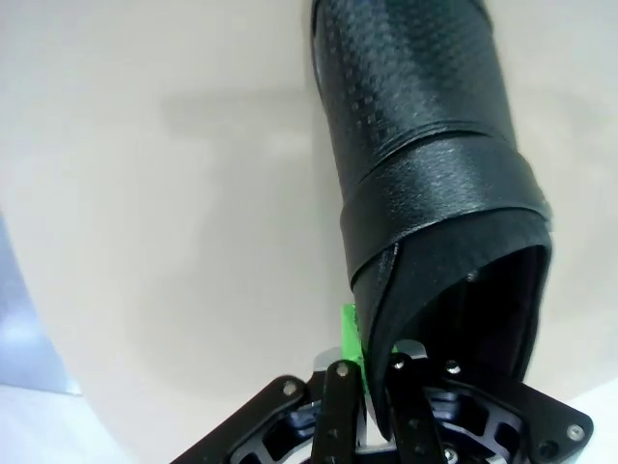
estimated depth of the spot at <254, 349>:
211 mm
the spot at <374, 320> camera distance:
95 mm
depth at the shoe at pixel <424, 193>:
89 mm
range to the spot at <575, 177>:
186 mm
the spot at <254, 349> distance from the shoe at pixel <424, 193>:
161 mm
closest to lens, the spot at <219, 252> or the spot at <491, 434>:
the spot at <491, 434>
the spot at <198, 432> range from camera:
240 mm
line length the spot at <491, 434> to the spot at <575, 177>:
190 mm
